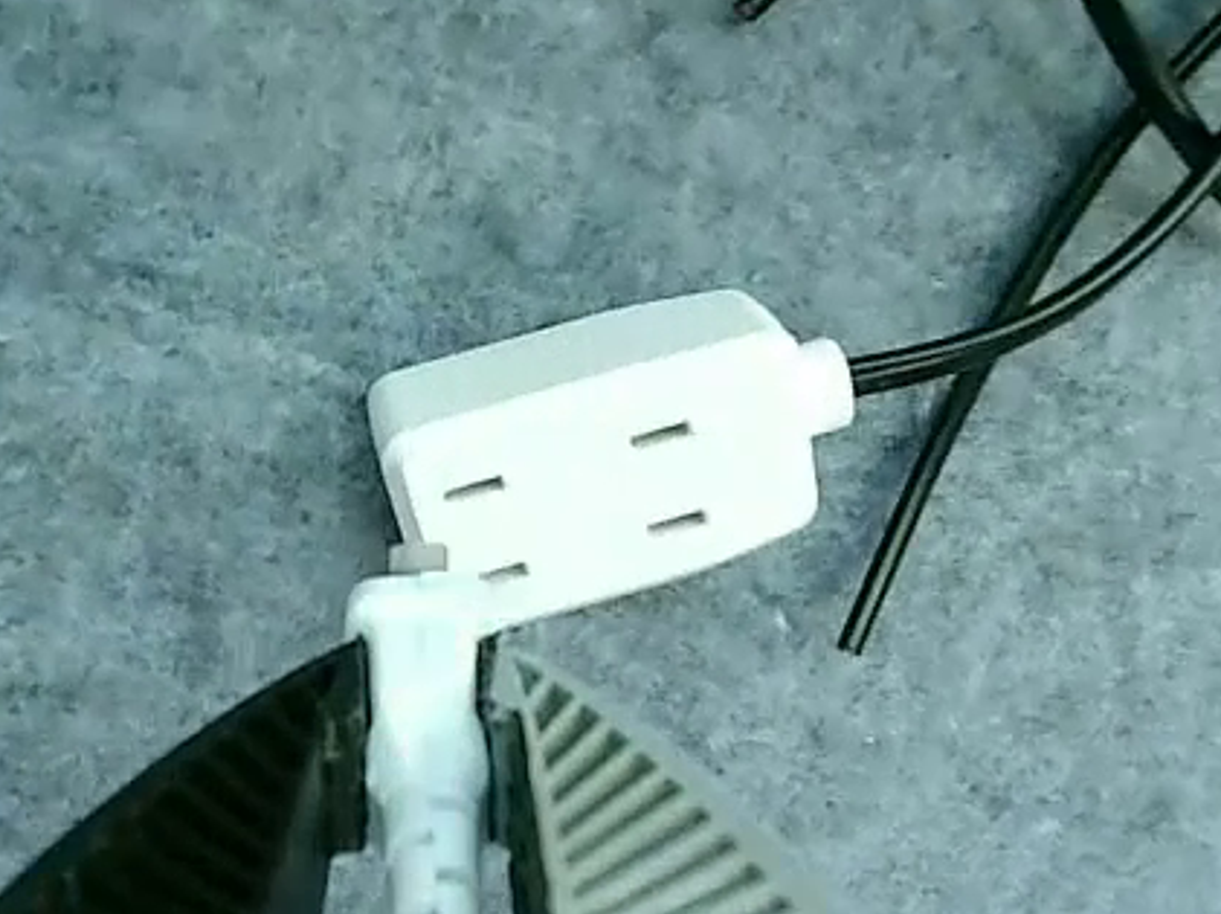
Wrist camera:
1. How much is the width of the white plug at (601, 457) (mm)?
34 mm.
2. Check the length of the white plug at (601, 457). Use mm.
58 mm.
